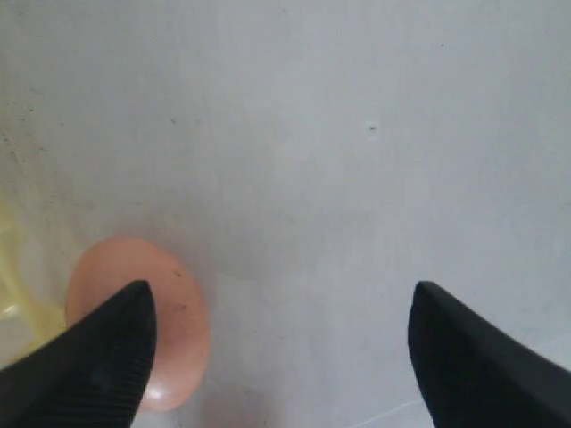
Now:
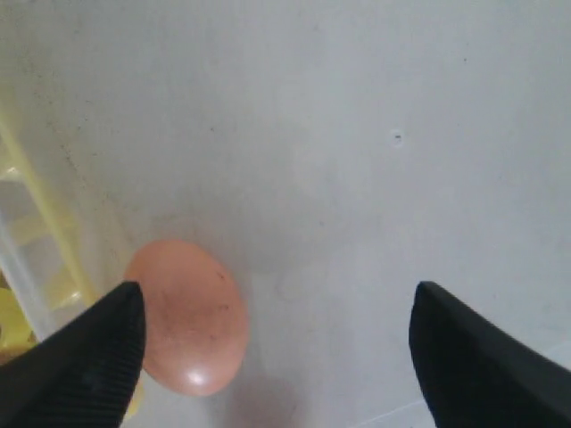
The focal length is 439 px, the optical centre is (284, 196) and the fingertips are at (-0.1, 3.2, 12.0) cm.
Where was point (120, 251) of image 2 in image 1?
[70, 253]
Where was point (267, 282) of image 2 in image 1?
[239, 286]
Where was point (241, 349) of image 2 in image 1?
[202, 356]
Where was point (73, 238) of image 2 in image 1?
[14, 241]
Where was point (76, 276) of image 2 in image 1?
[12, 285]
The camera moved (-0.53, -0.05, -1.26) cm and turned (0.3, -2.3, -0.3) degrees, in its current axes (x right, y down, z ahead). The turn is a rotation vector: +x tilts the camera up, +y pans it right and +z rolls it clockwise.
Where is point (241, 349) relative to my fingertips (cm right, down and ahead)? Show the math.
Same point in image 1: (202, 356)
Lens distortion: small
Without the rotation = (202, 356) rotated by (-0.3, 2.3, 0.3) degrees = (219, 357)
Parallax in x = 219 - 241 = -22 px
Pixels from centre = 219 - 284 = -65 px
Depth = (focal length * move right - pixels from centre * move ahead) / parallax = (439 * (-0.53) - (-65) * (-1.26)) / (-22) = (-232.67 - 81.9) / (-22) = -314.57 / (-22) = 14.3 cm
Right of the camera = (x - centre x) * depth / focal length = (241 - 284) * 14.3 / 439 = -1.4 cm
Down from the camera = (y - centre y) * depth / focal length = (349 - 196) * 14.3 / 439 = 5.0 cm
From the fingertips = (right, down, depth) - fingertips = (-1.4, 5.0, 14.3) - (-0.1, 3.2, 12.0) = (-1.3, 1.8, 2.3) cm
Between the fingers? no
